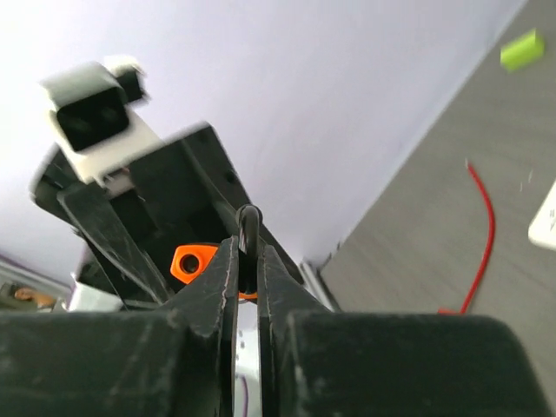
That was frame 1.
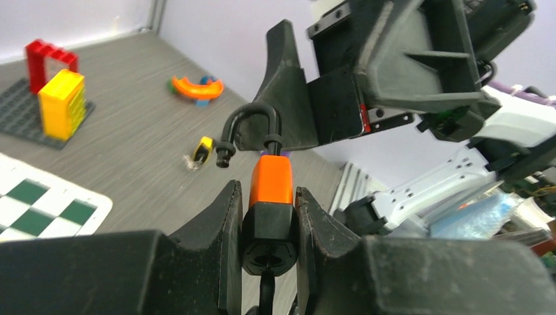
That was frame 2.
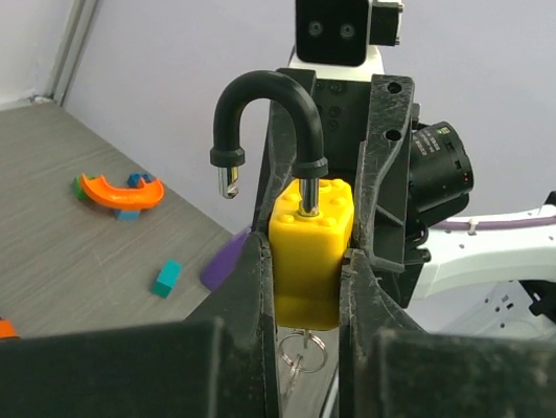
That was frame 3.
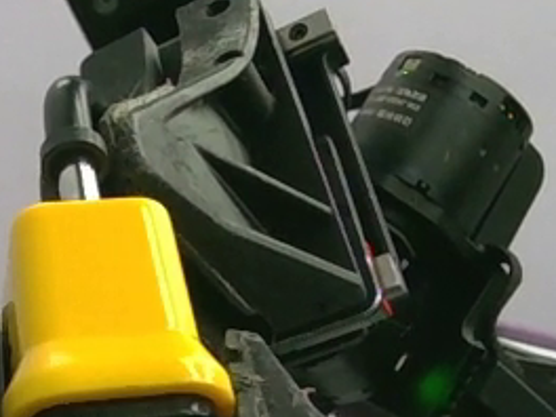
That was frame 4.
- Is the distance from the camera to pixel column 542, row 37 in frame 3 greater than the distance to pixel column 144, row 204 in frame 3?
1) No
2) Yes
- 1) No
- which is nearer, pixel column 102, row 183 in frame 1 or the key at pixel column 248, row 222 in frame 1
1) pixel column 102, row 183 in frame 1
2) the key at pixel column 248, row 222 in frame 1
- 2) the key at pixel column 248, row 222 in frame 1
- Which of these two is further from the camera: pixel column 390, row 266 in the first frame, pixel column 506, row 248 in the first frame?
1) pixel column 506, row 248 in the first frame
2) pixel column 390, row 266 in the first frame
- 2) pixel column 390, row 266 in the first frame
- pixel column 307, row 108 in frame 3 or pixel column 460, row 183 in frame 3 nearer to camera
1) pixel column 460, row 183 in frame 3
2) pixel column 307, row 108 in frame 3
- 2) pixel column 307, row 108 in frame 3
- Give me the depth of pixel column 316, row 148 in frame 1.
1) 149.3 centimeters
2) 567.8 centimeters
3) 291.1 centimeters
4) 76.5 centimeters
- 4) 76.5 centimeters
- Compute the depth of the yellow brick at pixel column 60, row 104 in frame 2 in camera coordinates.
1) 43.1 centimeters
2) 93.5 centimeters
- 1) 43.1 centimeters
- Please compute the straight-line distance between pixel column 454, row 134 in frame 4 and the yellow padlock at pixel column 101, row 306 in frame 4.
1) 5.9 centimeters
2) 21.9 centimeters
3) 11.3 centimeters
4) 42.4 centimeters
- 2) 21.9 centimeters
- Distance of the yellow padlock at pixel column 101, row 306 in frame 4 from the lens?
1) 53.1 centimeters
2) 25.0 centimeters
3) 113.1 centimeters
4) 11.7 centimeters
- 4) 11.7 centimeters
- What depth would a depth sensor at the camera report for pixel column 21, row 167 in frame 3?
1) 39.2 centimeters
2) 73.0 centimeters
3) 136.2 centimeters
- 2) 73.0 centimeters
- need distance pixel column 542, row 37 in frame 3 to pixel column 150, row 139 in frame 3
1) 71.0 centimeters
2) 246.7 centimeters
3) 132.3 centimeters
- 1) 71.0 centimeters
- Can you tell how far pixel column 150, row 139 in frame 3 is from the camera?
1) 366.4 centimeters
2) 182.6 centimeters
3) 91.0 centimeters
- 3) 91.0 centimeters
